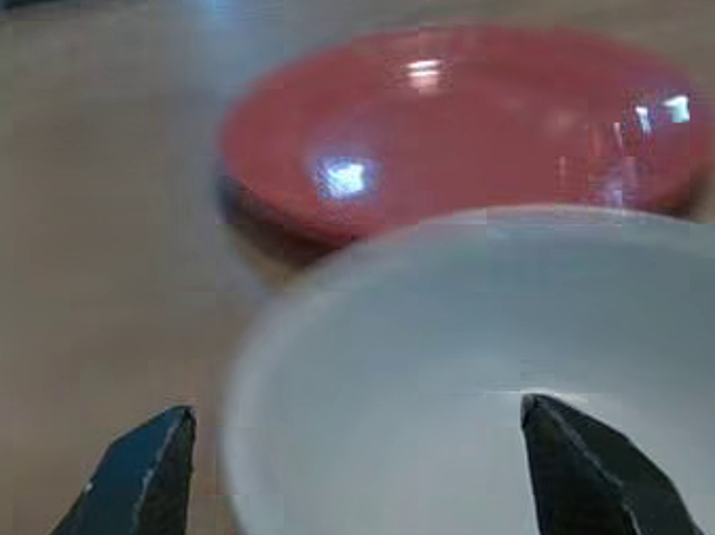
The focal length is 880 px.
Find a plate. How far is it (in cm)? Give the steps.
Location: (394, 130)
Edge pixels: (225, 152), (709, 103)
Span in the image = √((709 − 225)² + (152 − 103)²) = 486 px
Physical span ≈ 20.1 cm
Depth = focal length × physical span / span in the image = 880 × 20.1 / 486 = 36.4 cm
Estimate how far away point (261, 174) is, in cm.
35.3
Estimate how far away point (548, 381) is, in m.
0.237
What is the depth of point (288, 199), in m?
0.340
